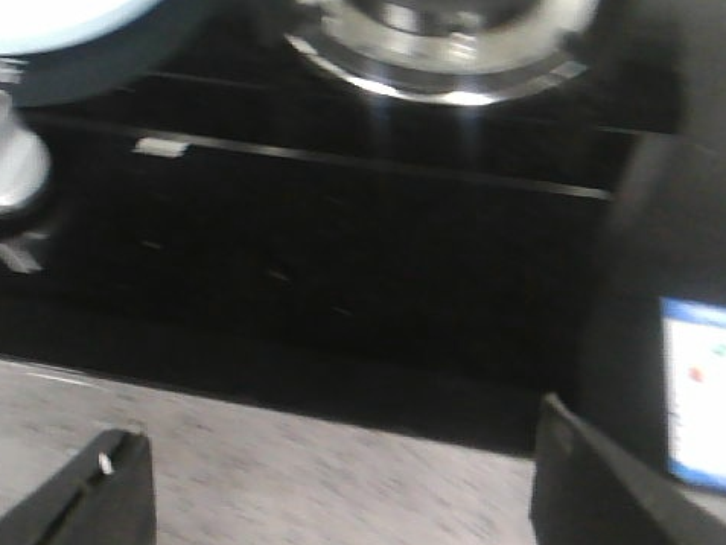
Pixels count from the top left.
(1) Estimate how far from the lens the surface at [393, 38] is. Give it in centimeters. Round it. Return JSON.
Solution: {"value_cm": 35}
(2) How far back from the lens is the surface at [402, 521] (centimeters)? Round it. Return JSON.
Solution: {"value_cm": 25}
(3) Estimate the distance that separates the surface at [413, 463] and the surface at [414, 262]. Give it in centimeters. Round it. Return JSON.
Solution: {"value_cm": 8}
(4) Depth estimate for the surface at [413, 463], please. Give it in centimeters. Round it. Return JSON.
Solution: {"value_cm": 26}
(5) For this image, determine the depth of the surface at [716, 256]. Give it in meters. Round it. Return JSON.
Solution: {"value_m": 0.30}
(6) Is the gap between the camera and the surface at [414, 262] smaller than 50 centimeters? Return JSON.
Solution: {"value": true}
